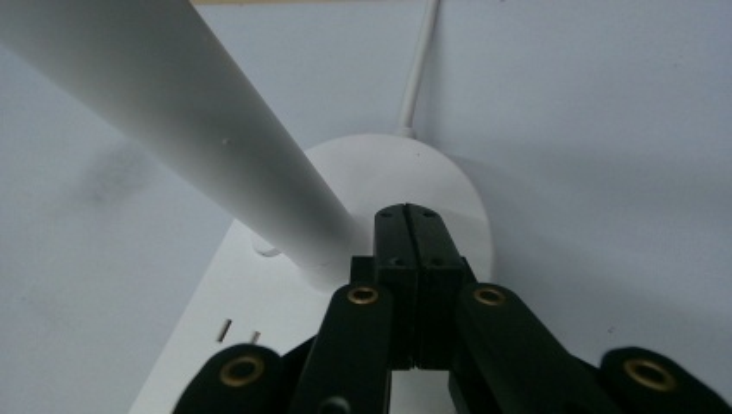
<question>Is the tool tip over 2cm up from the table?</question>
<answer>yes</answer>
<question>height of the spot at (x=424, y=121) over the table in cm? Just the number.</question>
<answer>0.0</answer>
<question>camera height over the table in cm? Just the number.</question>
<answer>13.8</answer>
